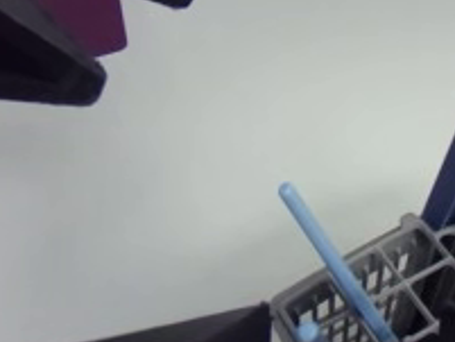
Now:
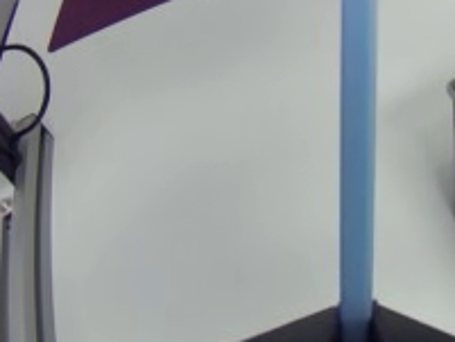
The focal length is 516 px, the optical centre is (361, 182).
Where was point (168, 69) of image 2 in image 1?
out of view
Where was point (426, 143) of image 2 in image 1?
hidden
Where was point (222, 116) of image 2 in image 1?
[2, 272]
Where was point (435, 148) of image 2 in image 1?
hidden
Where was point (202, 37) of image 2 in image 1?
out of view
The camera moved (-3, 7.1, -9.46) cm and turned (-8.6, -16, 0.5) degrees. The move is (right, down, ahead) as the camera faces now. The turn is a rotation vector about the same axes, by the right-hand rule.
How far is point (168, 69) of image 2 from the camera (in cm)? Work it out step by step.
In image 1: out of view, so can't triangulate
Depth by eye ≈ 48.2 cm
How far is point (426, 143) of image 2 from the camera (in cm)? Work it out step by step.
In image 1: hidden, so can't triangulate
Depth by eye ≈ 37.9 cm
